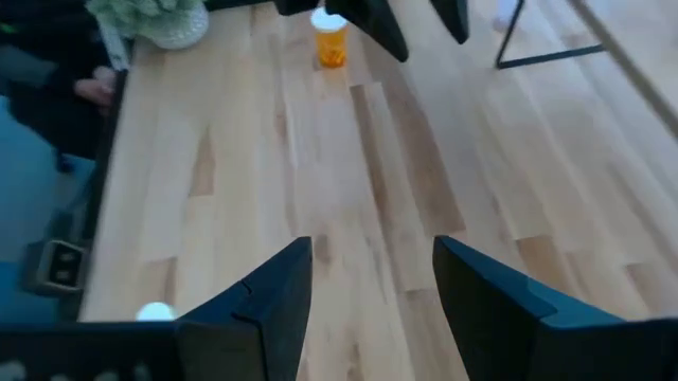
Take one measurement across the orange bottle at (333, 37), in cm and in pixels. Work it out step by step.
Physical size ≈ 3.9 cm
Endpoints: (316, 37), (345, 37)
Apparent size = 345 - 316 = 29 px
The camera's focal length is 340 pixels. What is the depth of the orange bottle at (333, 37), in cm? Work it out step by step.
Distance = focal length × physical size / apparent size = 340 × 3.9 / 29 = 45.7 cm
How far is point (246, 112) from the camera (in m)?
0.455
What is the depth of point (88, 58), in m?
0.977
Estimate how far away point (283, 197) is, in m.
0.392
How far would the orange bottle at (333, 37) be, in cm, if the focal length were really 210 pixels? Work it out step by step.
Distance = focal length × physical size / apparent size = 210 × 3.9 / 29 = 28.2 cm
